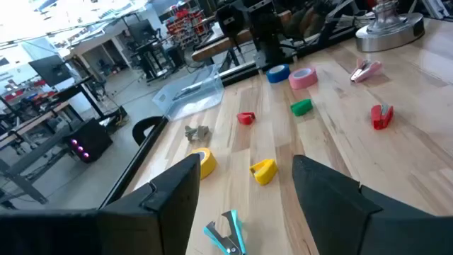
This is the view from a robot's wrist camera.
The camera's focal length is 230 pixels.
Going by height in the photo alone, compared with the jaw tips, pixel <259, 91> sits higher.
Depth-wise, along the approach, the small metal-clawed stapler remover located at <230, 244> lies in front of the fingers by 10 centimeters.
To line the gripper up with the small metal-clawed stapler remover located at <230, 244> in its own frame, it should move 1 centimeter left and 15 centimeters down.
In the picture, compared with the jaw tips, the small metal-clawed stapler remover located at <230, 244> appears lower.
